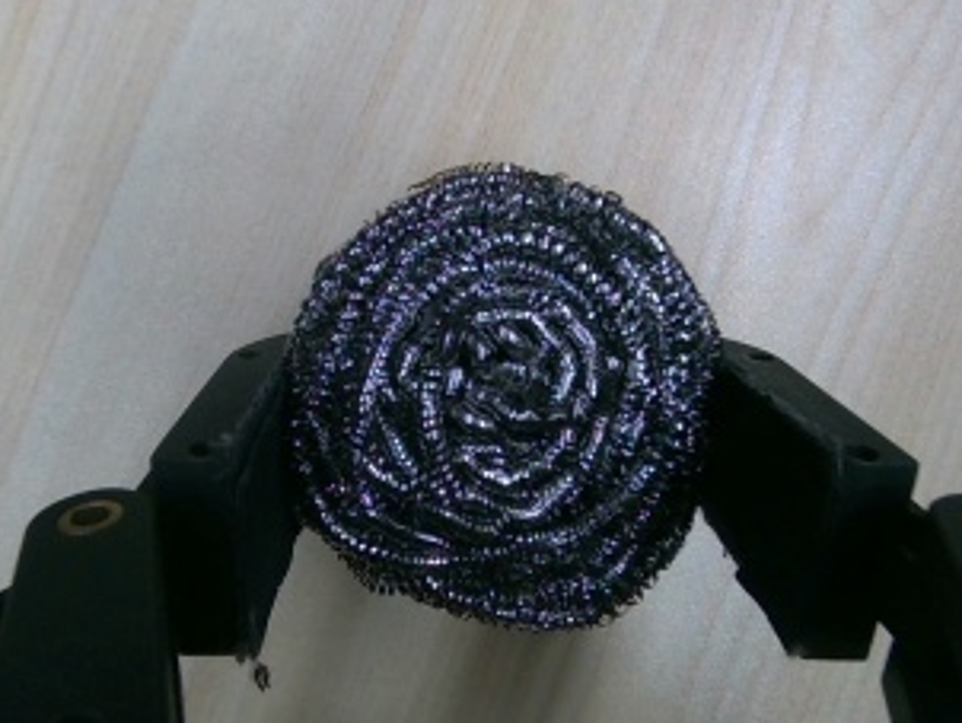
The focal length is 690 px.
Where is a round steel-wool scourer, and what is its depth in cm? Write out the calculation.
Pixel: (504, 351)
Opposite edges: (464, 612), (529, 174)
Span in the image = sqrt((529 - 464)^2 + (612 - 174)^2) = 443 px
Physical span: about 5.4 cm
Distance from the camera = focal length * physical span / span in the image = 690 * 5.4 / 443 = 8.4 cm
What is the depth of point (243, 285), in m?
0.125
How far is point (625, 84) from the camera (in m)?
0.126
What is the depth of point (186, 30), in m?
0.126
